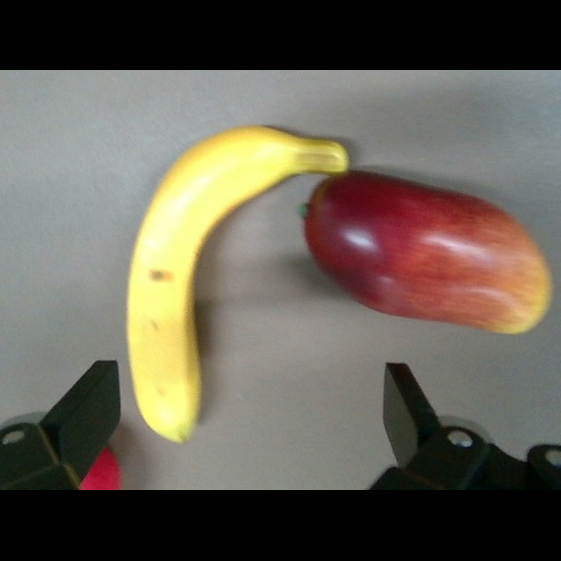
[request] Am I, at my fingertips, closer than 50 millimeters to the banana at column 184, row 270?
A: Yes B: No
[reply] B
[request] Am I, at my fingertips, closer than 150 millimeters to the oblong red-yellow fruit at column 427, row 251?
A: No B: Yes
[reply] B
